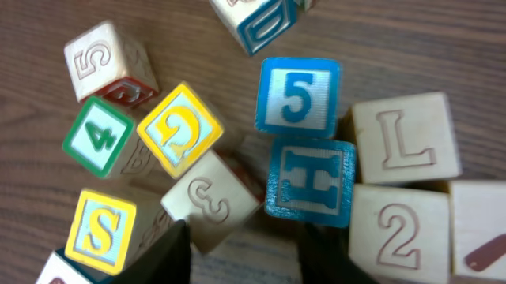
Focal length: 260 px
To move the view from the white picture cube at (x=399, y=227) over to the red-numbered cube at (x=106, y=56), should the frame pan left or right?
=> left
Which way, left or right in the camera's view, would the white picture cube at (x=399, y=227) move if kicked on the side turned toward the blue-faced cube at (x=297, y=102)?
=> right
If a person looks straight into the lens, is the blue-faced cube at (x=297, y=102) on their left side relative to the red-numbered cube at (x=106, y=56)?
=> yes
